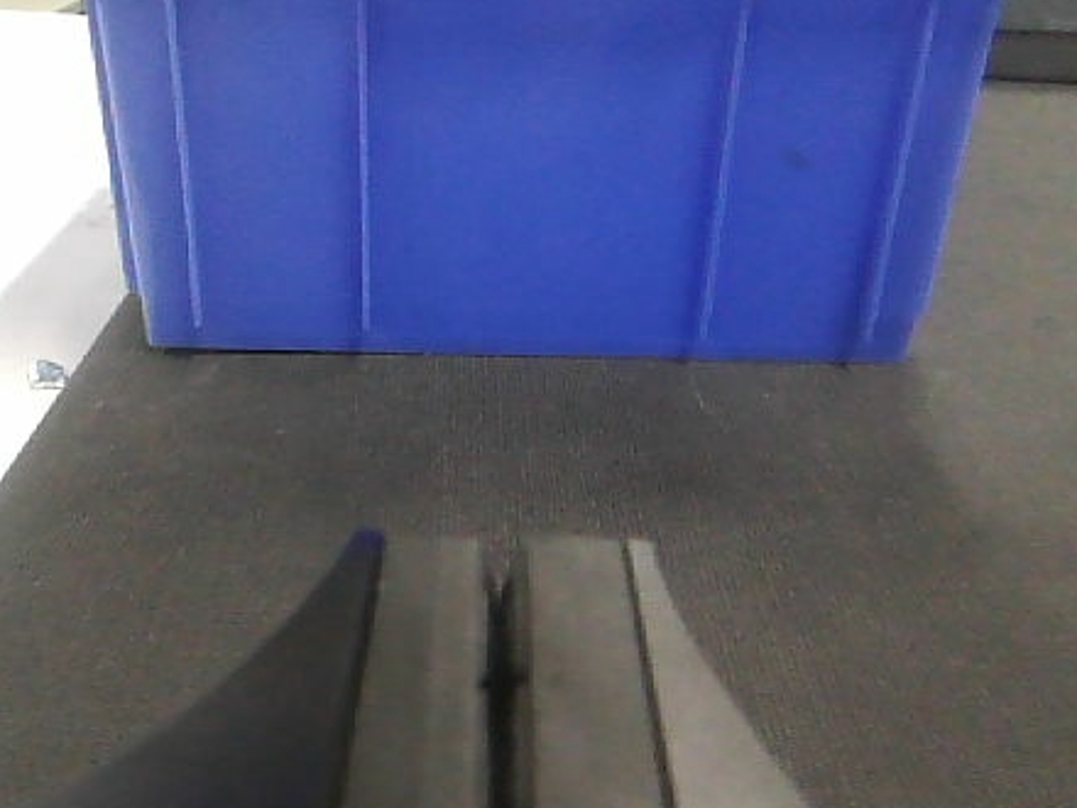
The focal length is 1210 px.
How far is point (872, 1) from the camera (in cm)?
42.9
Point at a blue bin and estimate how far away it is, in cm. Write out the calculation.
Pixel: (444, 96)
Opposite edges: (102, 92), (969, 108)
Apparent size = √((969 − 102)² + (108 − 92)²) = 867 px
Real size ≈ 31.7 cm
Distance = focal length × real size ÷ apparent size = 1210 × 31.7 ÷ 867 = 44.2 cm
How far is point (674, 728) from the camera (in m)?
0.094
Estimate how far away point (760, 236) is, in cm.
47.2
